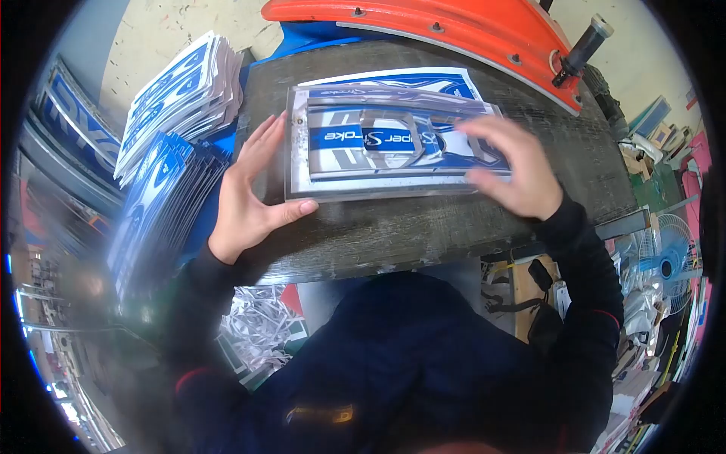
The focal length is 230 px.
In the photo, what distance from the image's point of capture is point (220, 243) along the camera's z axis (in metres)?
0.21

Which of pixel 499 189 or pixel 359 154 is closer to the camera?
pixel 499 189

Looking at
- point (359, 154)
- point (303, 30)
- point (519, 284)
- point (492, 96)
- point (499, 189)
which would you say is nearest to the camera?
point (499, 189)

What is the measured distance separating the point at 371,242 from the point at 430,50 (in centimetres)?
39.6

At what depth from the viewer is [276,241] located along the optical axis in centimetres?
29.0

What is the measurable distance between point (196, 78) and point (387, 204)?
424 millimetres

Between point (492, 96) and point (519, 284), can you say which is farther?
point (519, 284)

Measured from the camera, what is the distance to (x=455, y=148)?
278 millimetres

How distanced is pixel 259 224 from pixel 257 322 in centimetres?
131.3

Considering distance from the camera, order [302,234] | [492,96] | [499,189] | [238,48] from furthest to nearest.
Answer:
1. [238,48]
2. [492,96]
3. [302,234]
4. [499,189]

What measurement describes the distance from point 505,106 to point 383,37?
0.29 metres

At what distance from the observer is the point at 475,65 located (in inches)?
13.35

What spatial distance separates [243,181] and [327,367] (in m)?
0.22

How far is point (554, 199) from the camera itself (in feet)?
0.63

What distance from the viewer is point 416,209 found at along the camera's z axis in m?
0.29

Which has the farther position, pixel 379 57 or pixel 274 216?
pixel 379 57

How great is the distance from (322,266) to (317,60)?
1.223ft

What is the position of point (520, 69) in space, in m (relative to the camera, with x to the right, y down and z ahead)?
(0.273, -0.271, 0.268)

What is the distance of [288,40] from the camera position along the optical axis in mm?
464

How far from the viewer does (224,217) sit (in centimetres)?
21.0

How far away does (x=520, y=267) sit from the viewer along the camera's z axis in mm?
571

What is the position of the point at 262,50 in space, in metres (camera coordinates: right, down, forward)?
(-0.450, -0.776, 0.741)

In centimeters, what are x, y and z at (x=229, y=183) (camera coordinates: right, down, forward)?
(-13.6, -4.2, 20.4)
